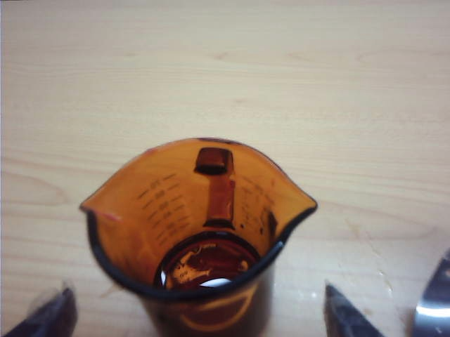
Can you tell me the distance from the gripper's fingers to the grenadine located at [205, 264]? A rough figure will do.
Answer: 5cm
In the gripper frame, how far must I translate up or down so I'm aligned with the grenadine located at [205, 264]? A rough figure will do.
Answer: down by 3cm
